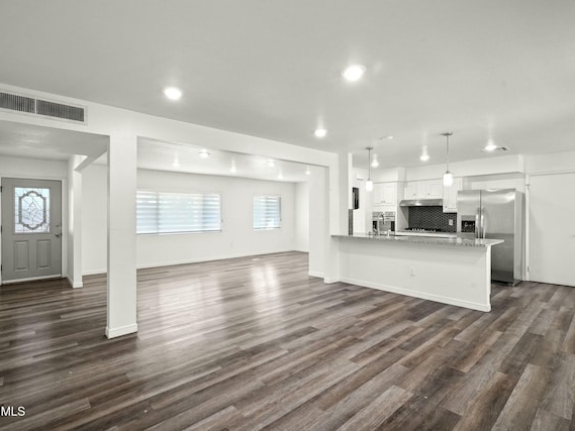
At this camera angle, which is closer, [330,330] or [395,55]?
[395,55]

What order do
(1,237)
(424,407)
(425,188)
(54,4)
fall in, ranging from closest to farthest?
(54,4) → (424,407) → (1,237) → (425,188)

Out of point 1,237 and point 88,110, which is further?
point 1,237

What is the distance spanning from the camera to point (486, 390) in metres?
2.43

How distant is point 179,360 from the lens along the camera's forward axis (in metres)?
2.82

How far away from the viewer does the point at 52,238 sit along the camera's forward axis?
6.38 metres

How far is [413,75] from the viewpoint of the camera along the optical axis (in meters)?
2.59

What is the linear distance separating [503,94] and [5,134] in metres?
5.04

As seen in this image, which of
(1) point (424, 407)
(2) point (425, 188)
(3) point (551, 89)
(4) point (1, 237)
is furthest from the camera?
(2) point (425, 188)

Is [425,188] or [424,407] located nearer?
[424,407]

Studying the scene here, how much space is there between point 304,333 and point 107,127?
311cm

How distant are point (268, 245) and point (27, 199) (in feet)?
20.7

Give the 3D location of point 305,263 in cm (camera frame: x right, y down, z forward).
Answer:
(48, 129, 825)

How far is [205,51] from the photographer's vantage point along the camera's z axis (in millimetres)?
2183

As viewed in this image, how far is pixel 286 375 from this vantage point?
2.58m

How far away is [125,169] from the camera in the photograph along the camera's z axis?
3.39 meters

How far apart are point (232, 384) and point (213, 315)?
171cm

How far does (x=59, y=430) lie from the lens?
189 cm

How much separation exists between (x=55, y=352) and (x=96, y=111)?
8.07ft

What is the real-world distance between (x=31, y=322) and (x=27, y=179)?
369 cm

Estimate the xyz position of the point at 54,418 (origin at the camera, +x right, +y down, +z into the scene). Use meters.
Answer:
(-1.56, 1.35, 2.01)

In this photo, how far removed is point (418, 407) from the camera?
86.6 inches

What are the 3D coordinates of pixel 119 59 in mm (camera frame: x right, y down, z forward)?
(-1251, -1166, 2258)
